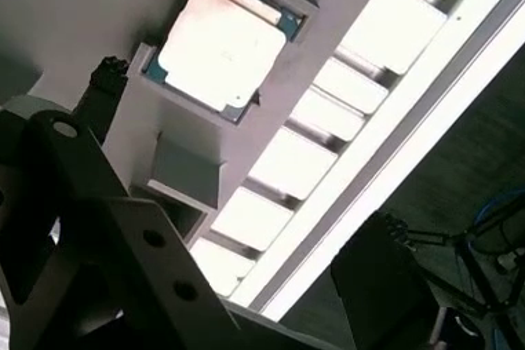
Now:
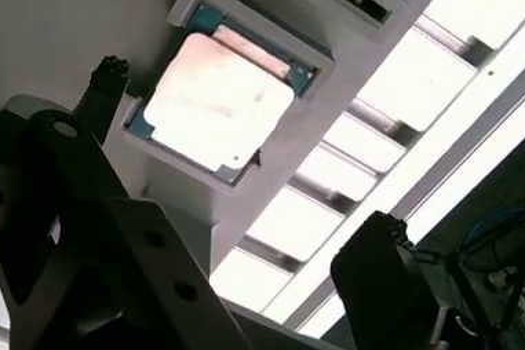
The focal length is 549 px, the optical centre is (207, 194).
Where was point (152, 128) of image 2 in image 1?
[165, 73]
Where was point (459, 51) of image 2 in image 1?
[433, 2]
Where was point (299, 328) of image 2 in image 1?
[298, 271]
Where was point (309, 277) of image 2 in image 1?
[308, 215]
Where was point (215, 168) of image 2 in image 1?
[221, 108]
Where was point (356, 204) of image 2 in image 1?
[346, 144]
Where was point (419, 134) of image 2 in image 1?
[399, 76]
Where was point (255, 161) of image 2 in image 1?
[255, 101]
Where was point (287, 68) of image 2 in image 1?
[278, 15]
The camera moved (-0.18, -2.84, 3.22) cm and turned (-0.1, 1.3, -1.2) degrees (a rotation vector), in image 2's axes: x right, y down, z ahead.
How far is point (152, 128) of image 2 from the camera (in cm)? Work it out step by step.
Same point in image 1: (165, 73)
Lens distortion: small
Corrected for the turn = (165, 73) rotated by (0.1, -1.3, 1.2) degrees = (155, 71)
Parallax in y = 71 - 128 = -57 px
Pixels from centre = 71 - 194 = -123 px
Depth = (focal length × move down - pixels from centre × move ahead) / parallax = (549 × (-2.84) - (-123) × 3.22) / (-57) = (-1559.16 - (-396.06)) / (-57) = -1163.1 / (-57) = 20.4 cm
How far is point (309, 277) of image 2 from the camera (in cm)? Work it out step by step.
Same point in image 1: (308, 215)
Lens distortion: small
Corrected for the turn = (308, 215) rotated by (0.1, -1.3, 1.2) degrees = (295, 216)
Parallax in y = 216 - 277 = -61 px
Pixels from centre = 216 - 194 = 22 px
Depth = (focal length × move down - pixels from centre × move ahead) / parallax = (549 × (-2.84) - 22 × 3.22) / (-61) = (-1559.16 - 70.84) / (-61) = -1630 / (-61) = 26.7 cm
